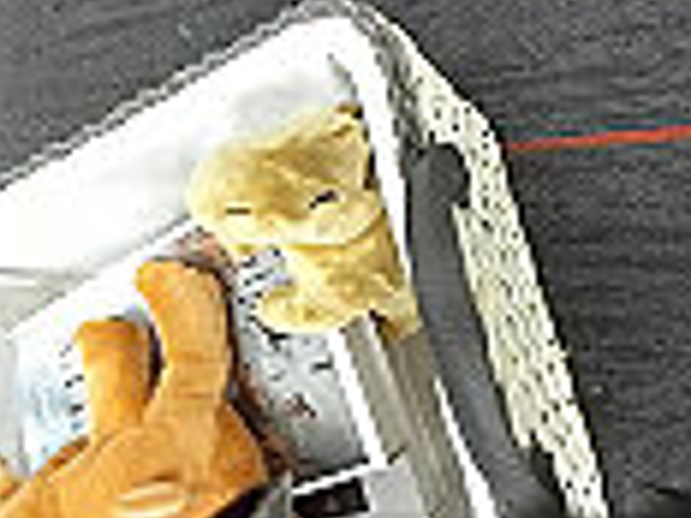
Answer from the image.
Question: Tell me the distance from the camera to the surface at <670, 157>.
A) 7.2 inches B) 11.7 inches
Answer: B

Question: Check: the surface at <44, 175> nearer than 6 inches to camera?
A) No B) Yes
Answer: A

Question: I need to know if the plush toys near <300, 217> is closer than 3 inches to the camera.
A) Yes B) No
Answer: B

Question: Of the surface at <62, 181> and the surface at <163, 62>, which has the smaller depth?
A) the surface at <62, 181> B) the surface at <163, 62>
Answer: A

